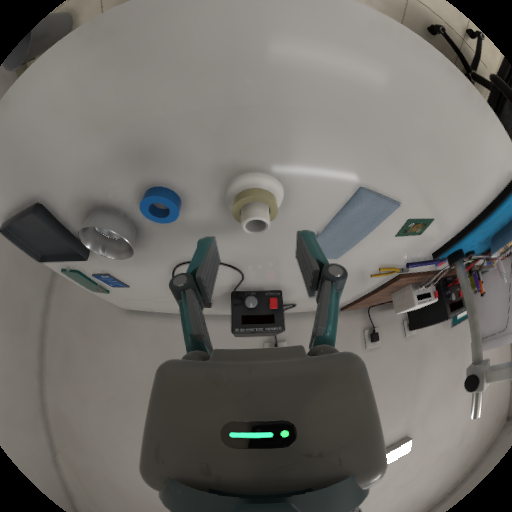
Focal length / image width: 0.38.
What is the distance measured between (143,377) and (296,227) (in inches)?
29.94

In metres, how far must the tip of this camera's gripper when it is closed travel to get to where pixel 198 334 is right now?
0.07

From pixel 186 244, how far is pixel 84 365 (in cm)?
88.2

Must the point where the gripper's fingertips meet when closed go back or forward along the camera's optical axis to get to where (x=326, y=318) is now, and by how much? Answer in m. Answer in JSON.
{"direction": "back", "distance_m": 0.060}

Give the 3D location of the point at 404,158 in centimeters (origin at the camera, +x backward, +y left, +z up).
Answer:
(-11.9, -13.2, 8.7)

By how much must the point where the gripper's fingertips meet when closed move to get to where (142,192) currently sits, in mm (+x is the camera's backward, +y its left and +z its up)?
(-15, 107, 59)

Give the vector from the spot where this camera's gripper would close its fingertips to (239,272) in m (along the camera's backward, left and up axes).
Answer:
(-0.180, 0.028, -0.028)

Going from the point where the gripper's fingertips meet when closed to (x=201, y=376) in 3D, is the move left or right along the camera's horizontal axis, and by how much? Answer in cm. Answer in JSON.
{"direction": "left", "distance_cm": 1.7}

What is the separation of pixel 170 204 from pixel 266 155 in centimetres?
9.2

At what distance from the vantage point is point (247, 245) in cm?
24.7

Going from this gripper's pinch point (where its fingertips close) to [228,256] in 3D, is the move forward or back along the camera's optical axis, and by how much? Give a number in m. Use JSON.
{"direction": "forward", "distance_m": 0.136}

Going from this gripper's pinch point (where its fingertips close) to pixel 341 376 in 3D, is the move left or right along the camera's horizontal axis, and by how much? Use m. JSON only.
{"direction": "right", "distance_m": 0.024}

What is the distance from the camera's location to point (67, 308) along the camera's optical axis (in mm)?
612

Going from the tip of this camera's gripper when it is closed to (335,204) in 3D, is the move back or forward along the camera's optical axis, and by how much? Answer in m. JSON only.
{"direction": "forward", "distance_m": 0.044}

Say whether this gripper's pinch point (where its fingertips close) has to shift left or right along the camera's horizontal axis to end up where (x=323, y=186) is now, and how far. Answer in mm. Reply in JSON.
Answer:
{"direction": "right", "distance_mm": 60}

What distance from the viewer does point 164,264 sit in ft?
0.94

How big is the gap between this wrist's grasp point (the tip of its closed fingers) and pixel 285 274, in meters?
0.22

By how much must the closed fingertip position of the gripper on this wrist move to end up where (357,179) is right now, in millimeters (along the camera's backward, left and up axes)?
(-12, -91, 69)

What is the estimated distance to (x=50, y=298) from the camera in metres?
0.61

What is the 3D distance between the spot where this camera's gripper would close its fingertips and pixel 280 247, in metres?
0.12
